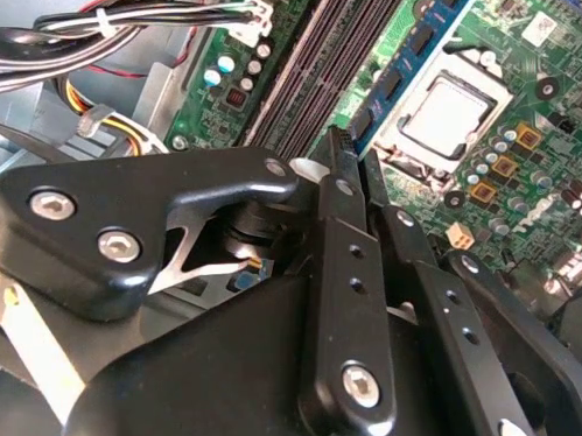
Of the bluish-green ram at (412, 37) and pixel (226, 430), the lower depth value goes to pixel (226, 430).
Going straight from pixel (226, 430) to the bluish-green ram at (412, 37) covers 14.1 cm.
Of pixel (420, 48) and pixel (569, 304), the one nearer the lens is pixel (420, 48).
